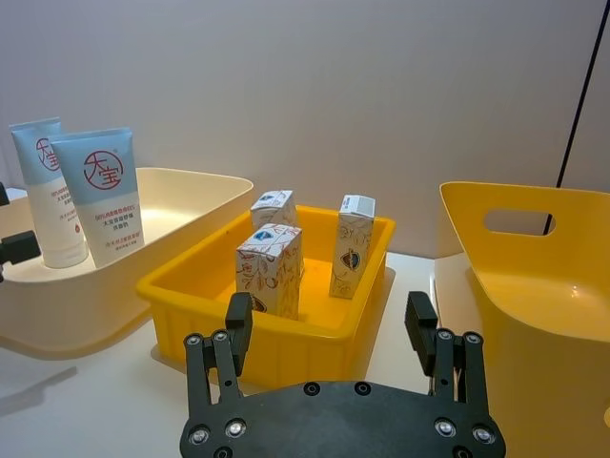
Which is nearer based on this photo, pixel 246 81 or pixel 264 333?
pixel 264 333

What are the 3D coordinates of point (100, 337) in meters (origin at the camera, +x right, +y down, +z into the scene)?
(-0.183, 0.096, 0.329)

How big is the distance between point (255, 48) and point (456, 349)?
1.554 feet

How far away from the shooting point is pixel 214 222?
45.0 centimetres

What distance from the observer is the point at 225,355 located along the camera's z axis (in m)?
0.14

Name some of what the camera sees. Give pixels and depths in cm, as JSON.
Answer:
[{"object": "cartons", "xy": [272, 272], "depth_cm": 28.7}]

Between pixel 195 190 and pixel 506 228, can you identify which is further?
pixel 195 190

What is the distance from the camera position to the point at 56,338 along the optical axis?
312 mm

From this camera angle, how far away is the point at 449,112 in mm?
444

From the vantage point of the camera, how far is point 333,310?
1.284 feet

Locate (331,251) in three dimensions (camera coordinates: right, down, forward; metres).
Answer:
(0.031, 0.029, 0.482)

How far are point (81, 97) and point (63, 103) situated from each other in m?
0.05

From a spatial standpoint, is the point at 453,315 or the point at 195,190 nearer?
the point at 453,315

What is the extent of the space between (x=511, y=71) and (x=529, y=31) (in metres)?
0.04

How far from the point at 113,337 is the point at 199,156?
1.095 feet

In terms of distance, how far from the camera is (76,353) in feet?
1.06

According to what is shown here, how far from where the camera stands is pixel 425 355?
0.15 metres

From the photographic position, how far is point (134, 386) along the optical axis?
294 mm
